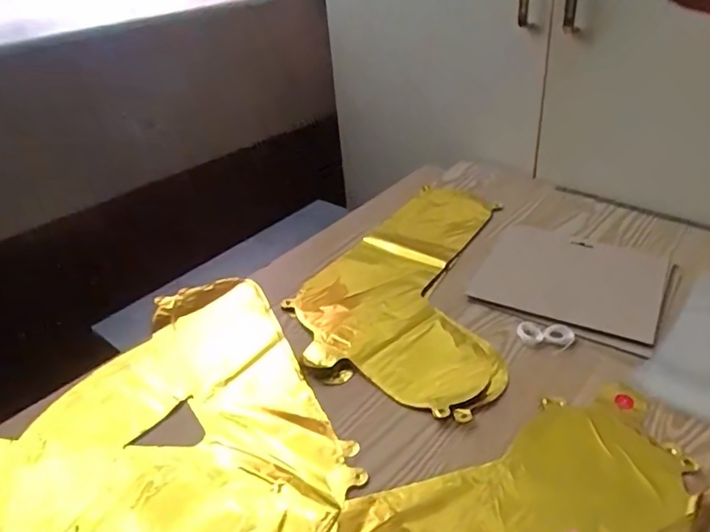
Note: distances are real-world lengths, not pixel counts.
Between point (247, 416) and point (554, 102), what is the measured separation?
0.631m

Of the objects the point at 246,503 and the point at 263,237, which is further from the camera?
the point at 263,237

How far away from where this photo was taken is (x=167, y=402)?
51.1 centimetres

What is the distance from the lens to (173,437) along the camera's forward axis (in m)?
0.479

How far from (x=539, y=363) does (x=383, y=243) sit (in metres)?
0.261

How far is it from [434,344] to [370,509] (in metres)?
0.189

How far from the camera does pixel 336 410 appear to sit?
1.608 ft

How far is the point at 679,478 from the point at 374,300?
0.331 m

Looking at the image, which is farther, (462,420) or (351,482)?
(462,420)

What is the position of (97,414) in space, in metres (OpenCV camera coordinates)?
(-0.242, 0.139, 0.505)

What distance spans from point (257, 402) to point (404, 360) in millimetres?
146

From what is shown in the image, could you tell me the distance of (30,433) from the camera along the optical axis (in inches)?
19.43

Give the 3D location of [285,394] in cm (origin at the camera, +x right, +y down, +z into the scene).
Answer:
(-6.6, 12.2, 51.0)

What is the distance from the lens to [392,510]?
1.320 feet

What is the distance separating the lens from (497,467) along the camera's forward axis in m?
0.425

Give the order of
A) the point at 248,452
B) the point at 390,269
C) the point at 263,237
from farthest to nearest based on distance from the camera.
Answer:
1. the point at 263,237
2. the point at 390,269
3. the point at 248,452

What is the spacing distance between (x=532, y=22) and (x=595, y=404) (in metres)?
0.558

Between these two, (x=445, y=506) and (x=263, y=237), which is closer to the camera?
(x=445, y=506)

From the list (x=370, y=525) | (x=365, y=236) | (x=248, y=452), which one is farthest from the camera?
(x=365, y=236)

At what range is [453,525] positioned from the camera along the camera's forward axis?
391 mm

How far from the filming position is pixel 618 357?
1.699 feet

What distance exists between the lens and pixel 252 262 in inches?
31.07

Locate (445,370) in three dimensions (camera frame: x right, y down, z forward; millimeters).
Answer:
(86, 99, 513)
